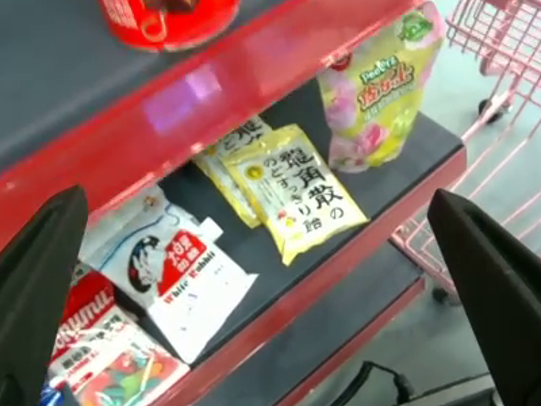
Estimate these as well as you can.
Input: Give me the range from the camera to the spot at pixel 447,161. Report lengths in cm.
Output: Approximately 69.0 cm
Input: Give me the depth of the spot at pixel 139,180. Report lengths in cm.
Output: Approximately 20.4 cm
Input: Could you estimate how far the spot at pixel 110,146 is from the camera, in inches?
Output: Approximately 7.5 in
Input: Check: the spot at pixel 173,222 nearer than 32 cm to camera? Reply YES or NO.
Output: NO
